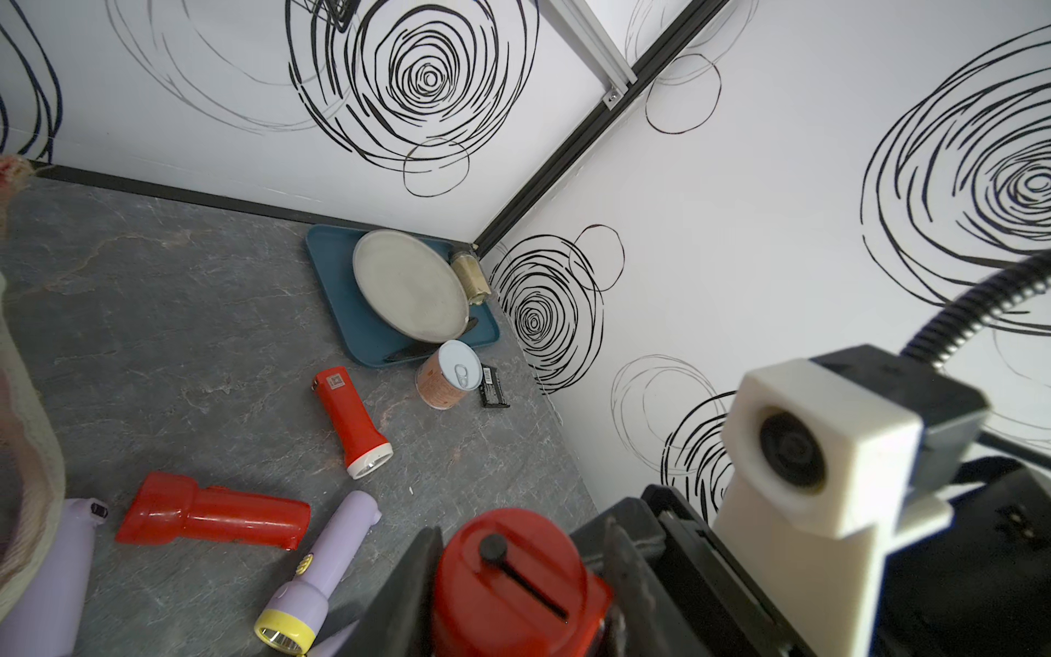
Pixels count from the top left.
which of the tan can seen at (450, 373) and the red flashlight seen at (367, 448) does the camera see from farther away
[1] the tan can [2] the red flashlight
[1]
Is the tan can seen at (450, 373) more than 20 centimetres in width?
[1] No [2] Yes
[1]
